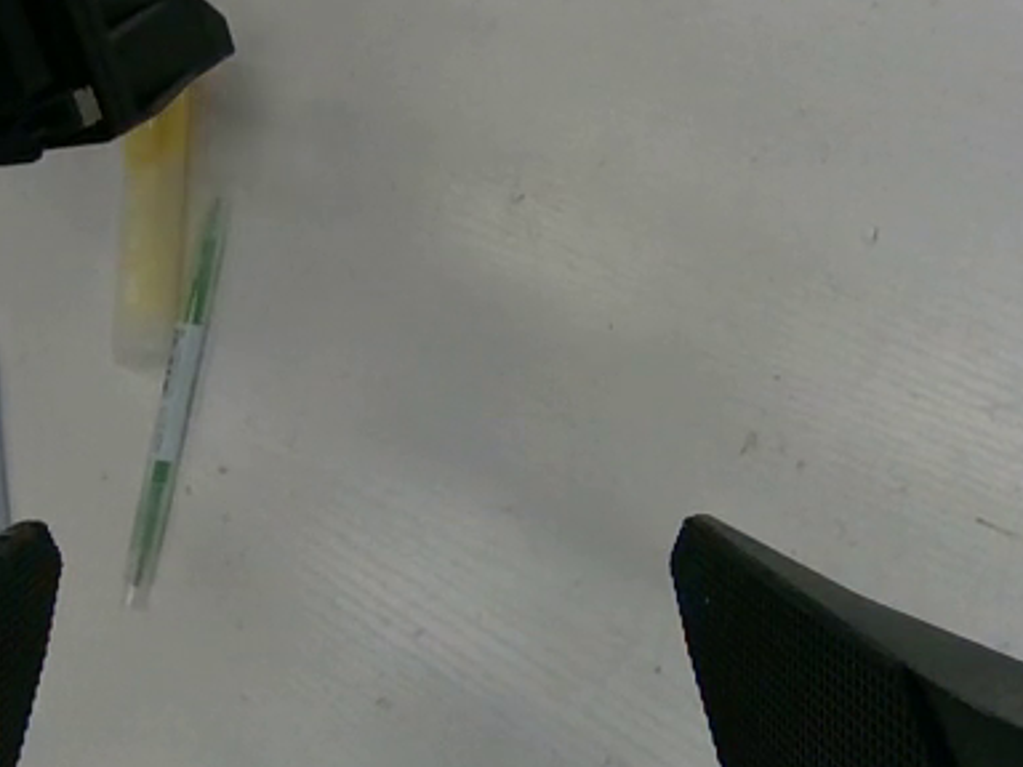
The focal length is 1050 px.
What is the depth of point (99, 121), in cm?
25.8
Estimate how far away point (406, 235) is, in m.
0.34
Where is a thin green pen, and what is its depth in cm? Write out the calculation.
Location: (209, 254)
Edge pixels: (133, 608), (219, 201)
Size in pixels = sqrt((219 - 133)^2 + (608 - 201)^2) = 416 px
Physical size: about 14.6 cm
Distance = focal length * physical size / size in pixels = 1050 * 14.6 / 416 = 36.9 cm
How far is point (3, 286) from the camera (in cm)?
40.9
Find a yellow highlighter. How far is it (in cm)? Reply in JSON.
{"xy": [155, 150], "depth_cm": 37.1}
